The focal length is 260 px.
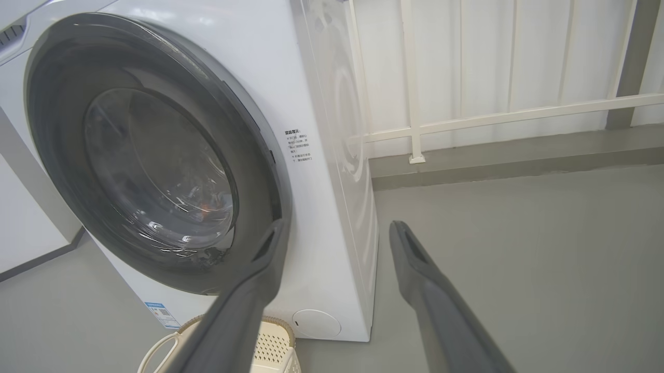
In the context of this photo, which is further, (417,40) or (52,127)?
(417,40)

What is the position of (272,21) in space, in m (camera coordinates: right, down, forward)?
(-0.061, -0.188, 0.283)

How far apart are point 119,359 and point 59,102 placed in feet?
2.236

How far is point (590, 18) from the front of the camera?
816 mm

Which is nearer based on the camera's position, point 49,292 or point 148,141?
point 148,141

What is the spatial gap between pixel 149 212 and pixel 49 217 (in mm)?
1307

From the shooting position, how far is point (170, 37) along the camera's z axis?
0.298 metres

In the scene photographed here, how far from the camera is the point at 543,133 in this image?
105.6 centimetres

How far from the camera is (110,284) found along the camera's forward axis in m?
0.995

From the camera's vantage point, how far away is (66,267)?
1214mm

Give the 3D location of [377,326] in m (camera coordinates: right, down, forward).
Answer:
(0.115, 0.315, 0.568)

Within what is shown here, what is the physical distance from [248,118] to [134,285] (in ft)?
1.967

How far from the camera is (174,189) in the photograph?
481 mm

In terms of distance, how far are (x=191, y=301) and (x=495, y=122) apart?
3.972ft

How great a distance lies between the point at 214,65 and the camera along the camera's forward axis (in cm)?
31.0

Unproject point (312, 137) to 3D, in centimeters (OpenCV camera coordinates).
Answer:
(-1.9, -6.7, 33.7)

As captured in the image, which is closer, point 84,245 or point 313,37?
point 313,37

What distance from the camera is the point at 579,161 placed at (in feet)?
2.932

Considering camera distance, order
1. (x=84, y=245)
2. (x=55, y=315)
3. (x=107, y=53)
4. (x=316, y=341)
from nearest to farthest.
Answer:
(x=107, y=53) → (x=316, y=341) → (x=55, y=315) → (x=84, y=245)

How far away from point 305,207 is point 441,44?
908mm

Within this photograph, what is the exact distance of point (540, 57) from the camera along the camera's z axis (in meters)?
0.901

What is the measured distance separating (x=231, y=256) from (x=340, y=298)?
21.3 cm

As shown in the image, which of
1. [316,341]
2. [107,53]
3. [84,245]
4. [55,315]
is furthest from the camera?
[84,245]
